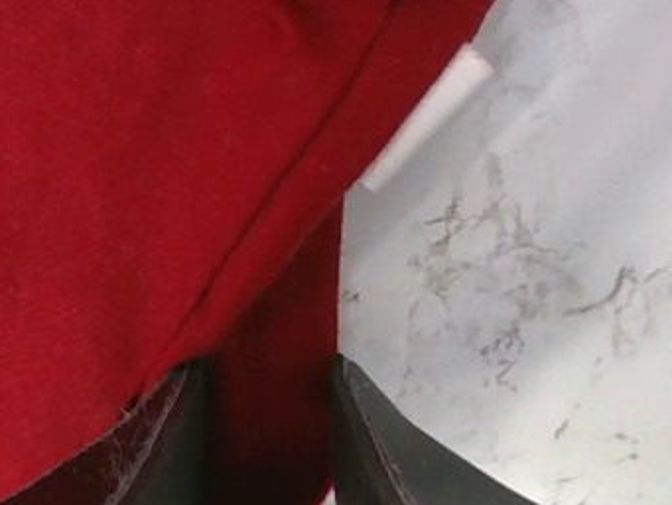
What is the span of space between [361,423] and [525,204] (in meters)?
0.06

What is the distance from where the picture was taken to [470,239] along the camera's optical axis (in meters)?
0.14

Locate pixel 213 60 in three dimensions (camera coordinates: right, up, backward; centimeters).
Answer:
(-2.0, 3.1, -12.4)

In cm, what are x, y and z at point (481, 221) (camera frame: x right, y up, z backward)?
(2.6, 0.5, -14.3)

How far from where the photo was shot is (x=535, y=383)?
0.16 meters

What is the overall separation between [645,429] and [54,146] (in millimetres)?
129

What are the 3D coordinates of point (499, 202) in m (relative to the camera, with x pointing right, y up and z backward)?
(0.029, 0.009, -0.142)

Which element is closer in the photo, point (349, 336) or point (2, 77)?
point (2, 77)

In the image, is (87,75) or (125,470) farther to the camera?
(87,75)

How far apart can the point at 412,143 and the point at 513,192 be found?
0.02 metres

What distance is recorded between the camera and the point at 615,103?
137mm

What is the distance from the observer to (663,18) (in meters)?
0.13

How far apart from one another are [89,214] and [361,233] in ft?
0.16

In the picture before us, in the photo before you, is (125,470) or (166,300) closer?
(125,470)

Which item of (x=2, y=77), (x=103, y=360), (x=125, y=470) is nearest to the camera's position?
(x=125, y=470)

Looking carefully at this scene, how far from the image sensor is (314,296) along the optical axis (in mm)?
145

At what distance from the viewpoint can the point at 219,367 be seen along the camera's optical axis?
0.15 m

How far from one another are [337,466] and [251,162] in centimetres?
5.5

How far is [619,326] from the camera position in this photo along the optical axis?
0.15 metres

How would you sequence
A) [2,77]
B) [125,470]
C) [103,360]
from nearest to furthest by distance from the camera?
[125,470] < [2,77] < [103,360]

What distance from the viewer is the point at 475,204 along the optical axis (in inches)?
5.57

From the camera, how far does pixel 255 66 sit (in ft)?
0.41

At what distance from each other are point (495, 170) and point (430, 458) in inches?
2.42
